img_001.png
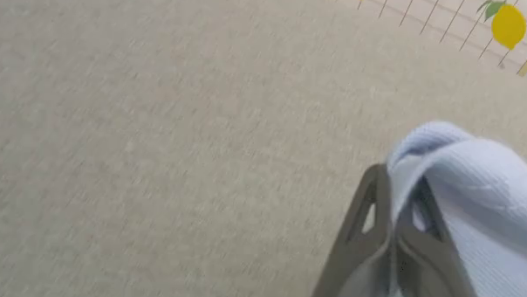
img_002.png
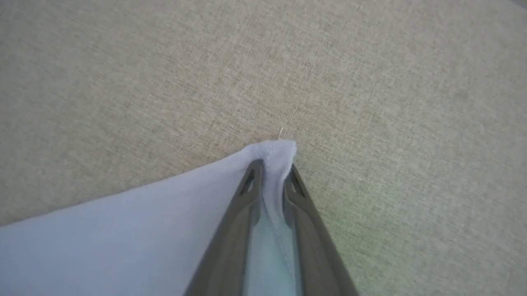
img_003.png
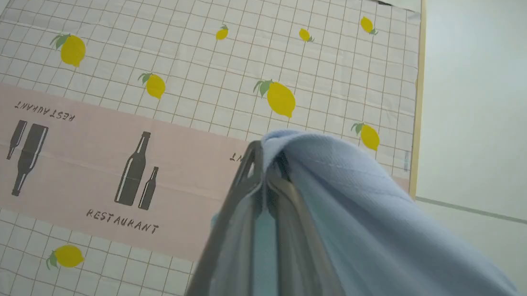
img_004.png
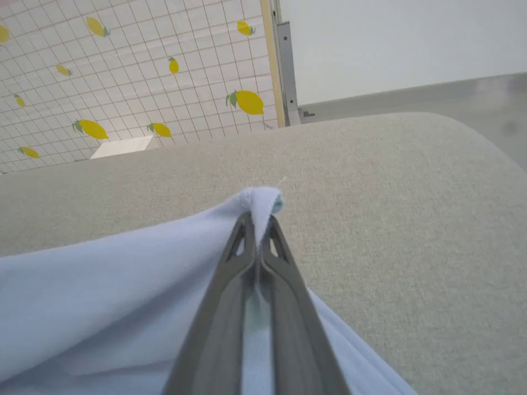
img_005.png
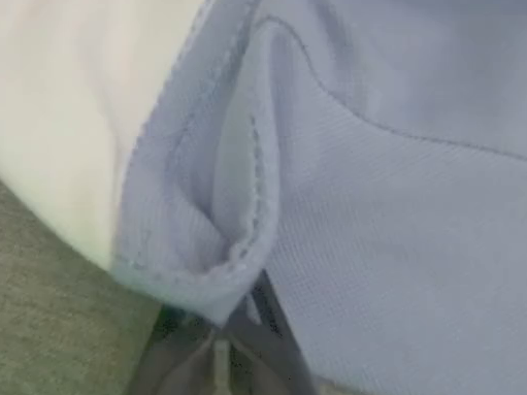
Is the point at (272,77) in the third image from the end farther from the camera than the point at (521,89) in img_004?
Nope.
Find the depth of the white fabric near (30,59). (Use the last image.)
9.7 centimeters.
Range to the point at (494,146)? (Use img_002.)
11.0 centimeters.
